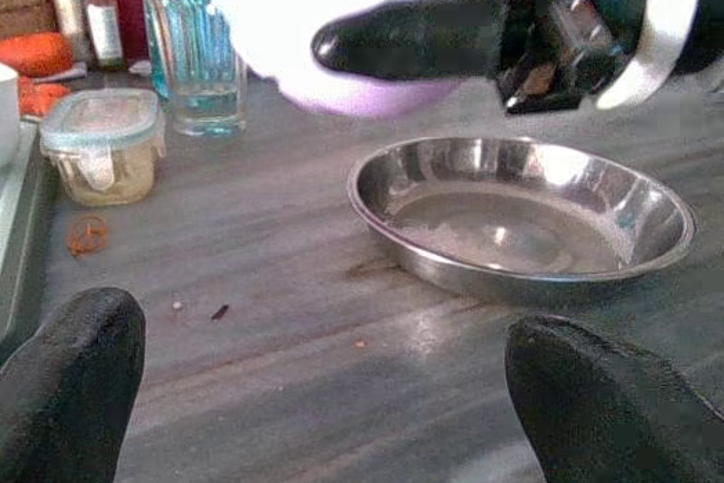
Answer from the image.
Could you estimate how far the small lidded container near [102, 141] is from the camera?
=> It's about 29.9 centimeters away.
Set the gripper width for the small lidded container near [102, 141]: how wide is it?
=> It measures about 6.6 centimeters.
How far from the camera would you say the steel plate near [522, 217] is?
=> 29.4 centimeters or so.
